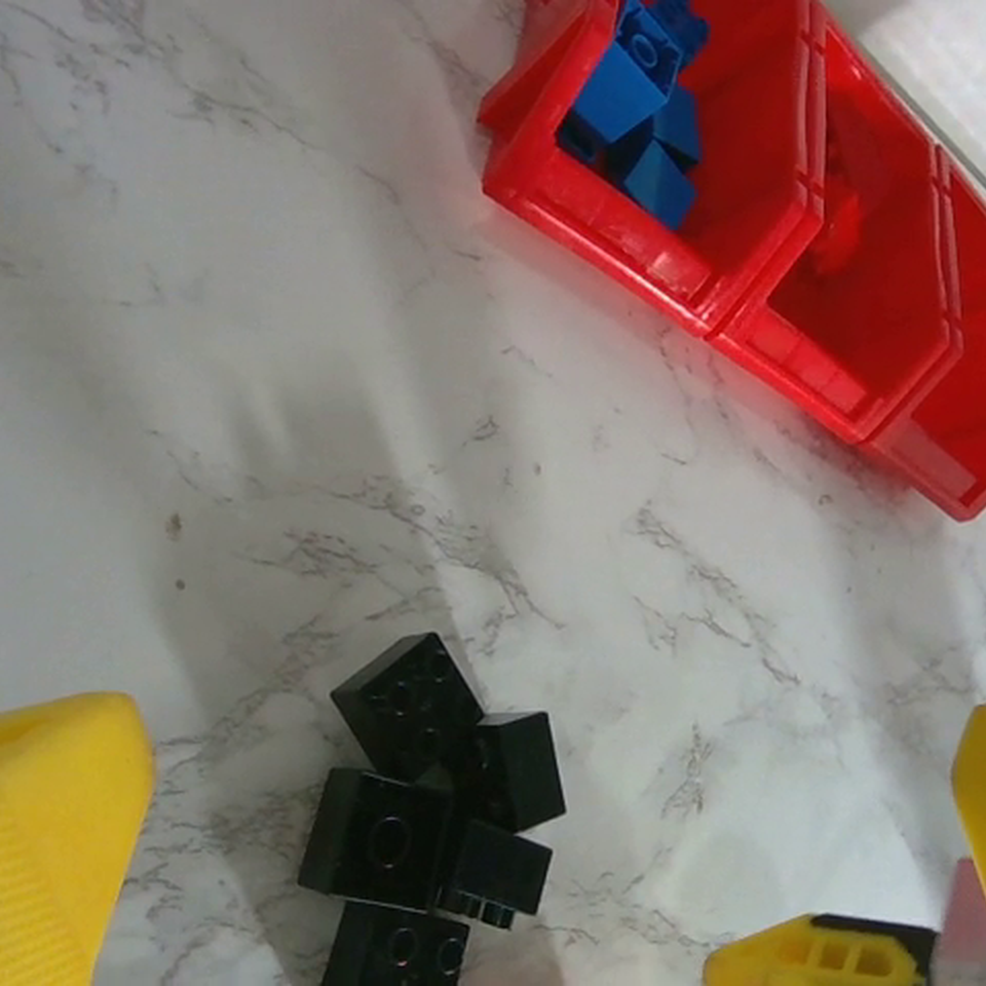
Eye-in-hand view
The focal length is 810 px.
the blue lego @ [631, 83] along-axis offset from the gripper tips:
27.0 cm
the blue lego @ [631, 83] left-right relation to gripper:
right
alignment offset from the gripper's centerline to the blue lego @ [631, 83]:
right: 2.7 cm, up: 5.7 cm
